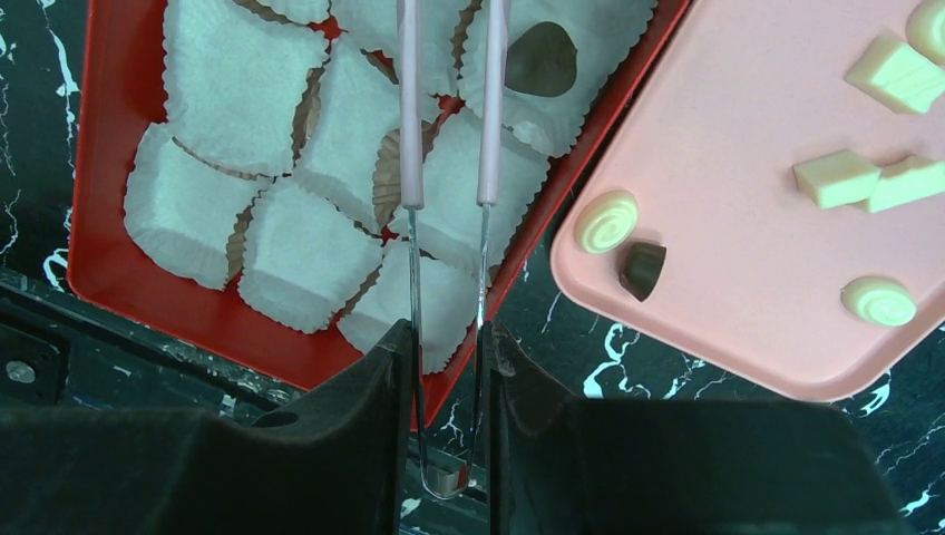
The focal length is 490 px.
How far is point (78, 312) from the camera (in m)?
0.331
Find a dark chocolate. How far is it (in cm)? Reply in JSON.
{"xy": [641, 270], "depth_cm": 25.4}
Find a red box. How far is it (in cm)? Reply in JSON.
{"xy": [116, 279], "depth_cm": 25.7}
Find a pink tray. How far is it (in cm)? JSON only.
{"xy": [749, 106], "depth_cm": 23.6}
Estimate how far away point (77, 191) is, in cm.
21.1
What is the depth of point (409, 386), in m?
0.128
